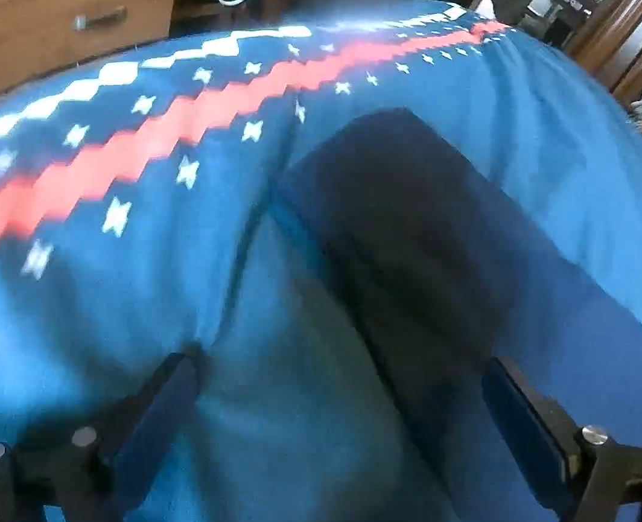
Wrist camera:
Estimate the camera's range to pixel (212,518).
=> 8.3 centimetres or so.
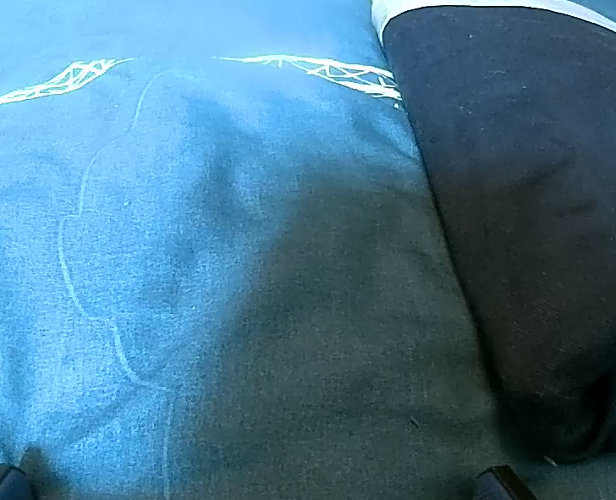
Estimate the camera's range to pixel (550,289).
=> 10.6 centimetres or so.
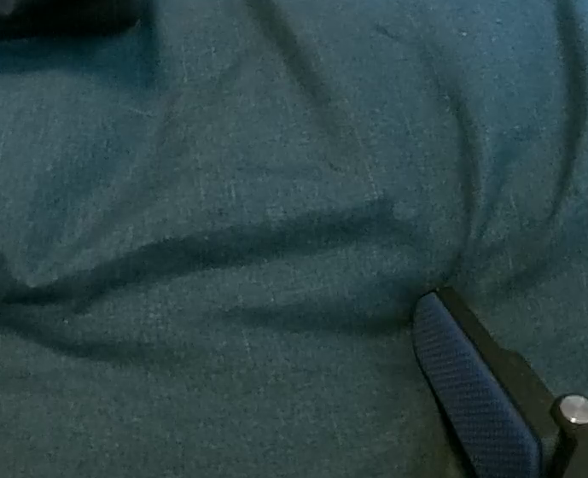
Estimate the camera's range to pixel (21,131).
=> 11.3 centimetres or so.
